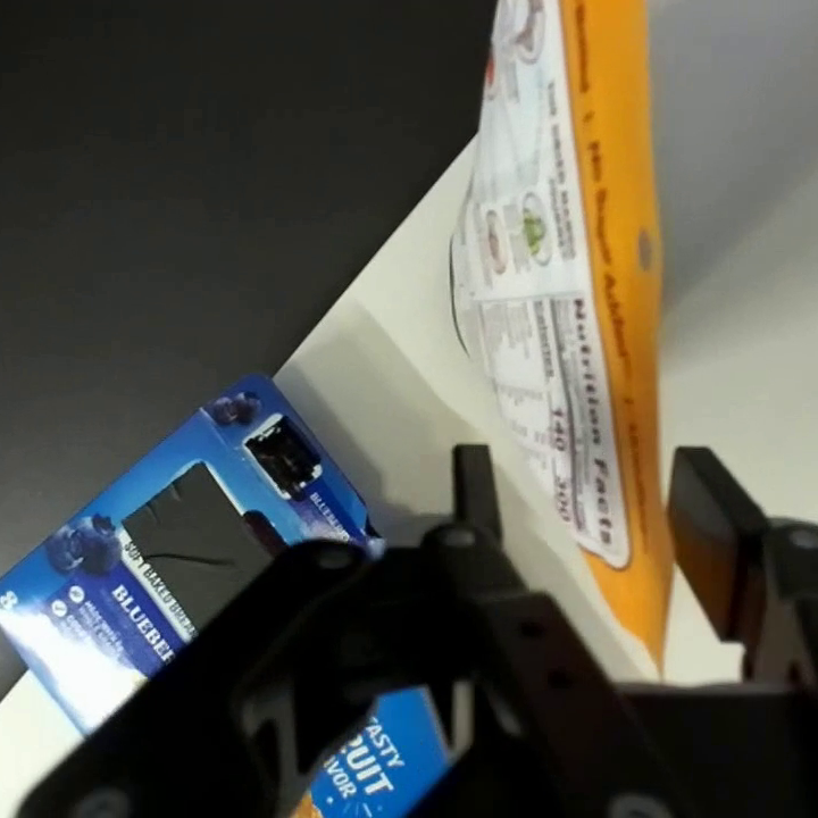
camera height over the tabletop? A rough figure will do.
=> It's 34 cm up.
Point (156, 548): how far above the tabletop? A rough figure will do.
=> Its height is 5 cm.
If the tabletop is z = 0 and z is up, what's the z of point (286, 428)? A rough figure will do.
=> Its height is 4 cm.
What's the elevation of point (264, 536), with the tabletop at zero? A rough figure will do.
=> It's 4 cm up.
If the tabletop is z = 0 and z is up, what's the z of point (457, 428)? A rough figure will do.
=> It's 0 cm up.
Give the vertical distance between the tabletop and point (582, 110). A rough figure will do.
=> Its height is 19 cm.
